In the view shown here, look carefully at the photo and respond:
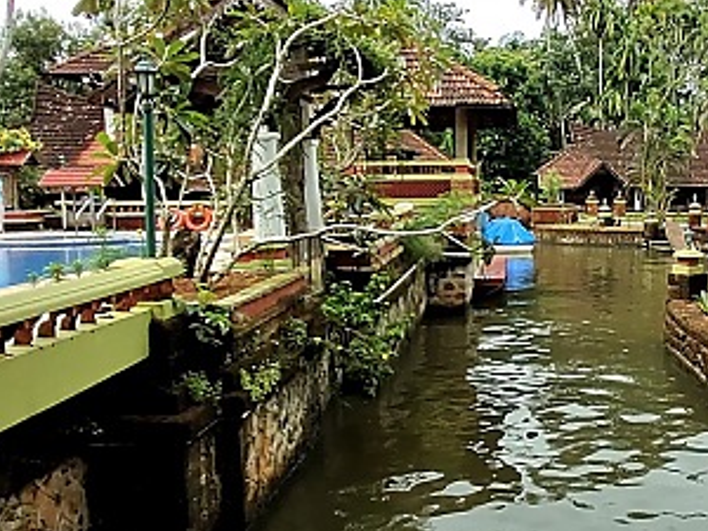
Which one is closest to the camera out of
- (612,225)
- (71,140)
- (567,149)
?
(71,140)

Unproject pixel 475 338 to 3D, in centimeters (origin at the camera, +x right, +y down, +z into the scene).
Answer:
(226, 134, 1603)

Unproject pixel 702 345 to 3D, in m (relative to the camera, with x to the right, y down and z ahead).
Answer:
(4.94, 1.13, 11.97)

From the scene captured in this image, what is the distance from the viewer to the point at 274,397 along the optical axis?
8557 mm

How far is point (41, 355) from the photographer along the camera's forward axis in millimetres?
5397

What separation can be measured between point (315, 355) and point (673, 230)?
23255mm

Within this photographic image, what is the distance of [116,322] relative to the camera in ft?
20.7

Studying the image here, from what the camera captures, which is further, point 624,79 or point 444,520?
point 624,79

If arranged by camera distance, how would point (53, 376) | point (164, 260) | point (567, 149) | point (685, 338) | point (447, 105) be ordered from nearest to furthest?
1. point (53, 376)
2. point (164, 260)
3. point (685, 338)
4. point (447, 105)
5. point (567, 149)

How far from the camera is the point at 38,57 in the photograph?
4157cm

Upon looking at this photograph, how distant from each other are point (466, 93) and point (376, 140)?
7.19 m

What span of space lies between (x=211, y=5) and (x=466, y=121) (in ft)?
44.7

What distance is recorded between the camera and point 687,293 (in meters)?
15.1

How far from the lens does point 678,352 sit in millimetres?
13324

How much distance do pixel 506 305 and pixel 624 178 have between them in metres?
21.4

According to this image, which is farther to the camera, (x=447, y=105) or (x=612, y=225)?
(x=612, y=225)

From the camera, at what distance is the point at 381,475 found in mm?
8955

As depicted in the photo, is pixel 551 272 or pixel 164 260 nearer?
pixel 164 260

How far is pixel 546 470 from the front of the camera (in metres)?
8.83

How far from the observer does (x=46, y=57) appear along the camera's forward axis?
4176cm

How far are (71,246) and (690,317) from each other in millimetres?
12697

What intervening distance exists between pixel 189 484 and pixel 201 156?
275 inches

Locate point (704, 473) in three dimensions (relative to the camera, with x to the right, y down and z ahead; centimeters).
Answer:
(353, 209, 845)
